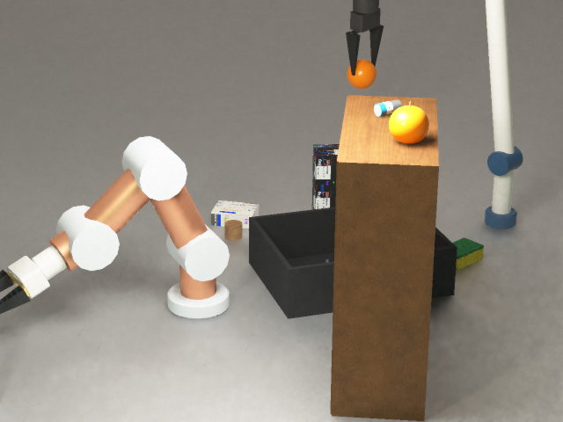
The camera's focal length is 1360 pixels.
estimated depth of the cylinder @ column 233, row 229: 3.37m.
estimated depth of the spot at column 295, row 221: 3.25m.
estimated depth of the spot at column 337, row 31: 5.15m.
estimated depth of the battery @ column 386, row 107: 2.65m.
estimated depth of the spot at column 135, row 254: 3.31m.
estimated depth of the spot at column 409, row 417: 2.62m.
